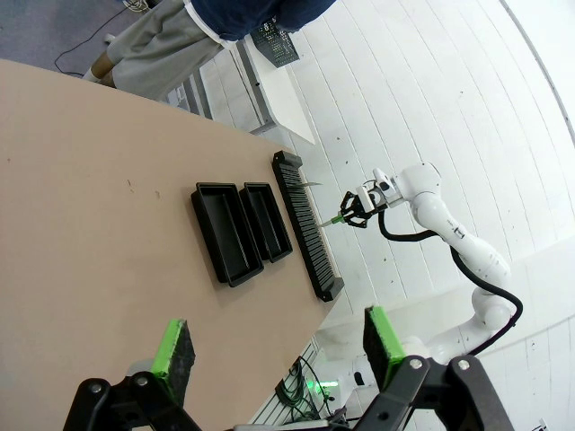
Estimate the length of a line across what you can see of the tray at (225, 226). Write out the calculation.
True size ~ 19.1 cm
Edge pixels: (210, 183), (243, 281)
Size in pixels = sqrt((243 - 210)**2 + (281 - 183)**2) = 103 px
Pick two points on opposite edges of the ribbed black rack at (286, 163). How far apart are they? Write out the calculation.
True size ~ 48.2 cm
Edge pixels: (281, 150), (333, 299)
Size in pixels = sqrt((333 - 281)**2 + (299 - 150)**2) = 158 px
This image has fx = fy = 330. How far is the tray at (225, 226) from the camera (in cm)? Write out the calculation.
Distance = focal length * true size / size in pixels = 330 * 19.1 / 103 = 61.2 cm
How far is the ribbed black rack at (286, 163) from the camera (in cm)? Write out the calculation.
Distance = focal length * true size / size in pixels = 330 * 48.2 / 158 = 100.7 cm
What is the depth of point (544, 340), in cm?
157.5
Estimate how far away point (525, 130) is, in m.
1.67
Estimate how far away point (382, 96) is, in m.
2.02
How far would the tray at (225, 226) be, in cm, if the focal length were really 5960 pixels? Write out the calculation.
Distance = focal length * true size / size in pixels = 5960 * 19.1 / 103 = 1105.2 cm
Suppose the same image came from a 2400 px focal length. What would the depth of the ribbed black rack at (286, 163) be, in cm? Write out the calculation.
Distance = focal length * true size / size in pixels = 2400 * 48.2 / 158 = 732.2 cm
